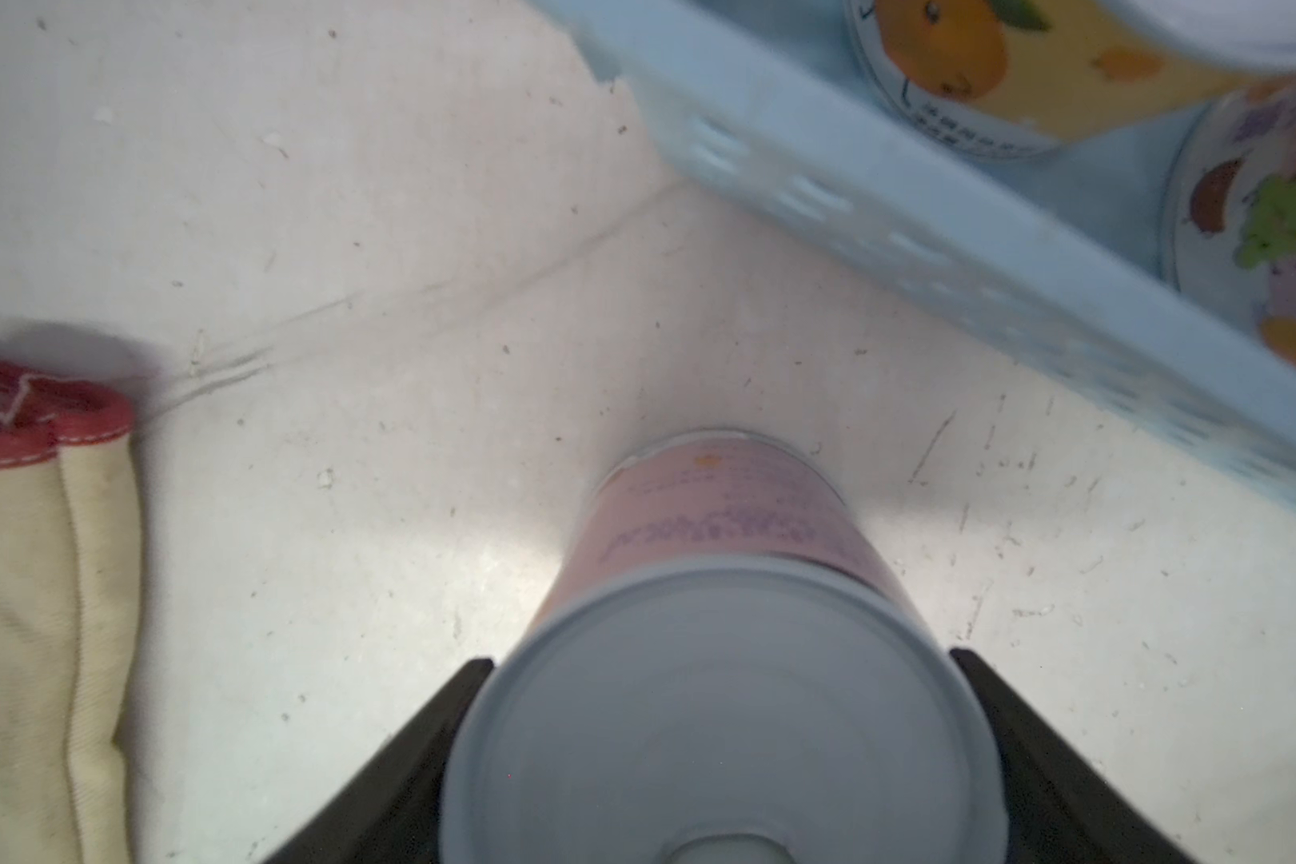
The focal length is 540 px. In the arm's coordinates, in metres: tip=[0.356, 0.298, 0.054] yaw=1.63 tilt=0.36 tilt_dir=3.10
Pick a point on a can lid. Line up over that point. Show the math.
Can lid: pixel (733, 715)
Going straight down, the gripper lands at: (719, 684)
Error right in the image ~ 0.002 m
Error up in the image ~ 0.011 m (as if seen from straight overhead; perspective puts the point's pixel below the landing spot)
Image right, in the arm's axes = (cos(yaw), sin(yaw)) = (cos(1.63), sin(1.63)) = (-0.059, 0.998)
Image up, in the arm's axes = (-sin(yaw), cos(yaw)) = (-0.998, -0.059)
Move = error right * image right + error up * image up = 0.002 * (-0.059, 0.998) + 0.011 * (-0.998, -0.059) = (-0.011, 0.001) m
Goal = tip + move = (0.356, 0.298) + (-0.011, 0.001) = (0.345, 0.299) m
Length of the move = sqrt((-0.011)**2 + 0.001**2) = 0.011 m
Already lined up (within 0.02 m)? 0.011 < 0.02, so yes
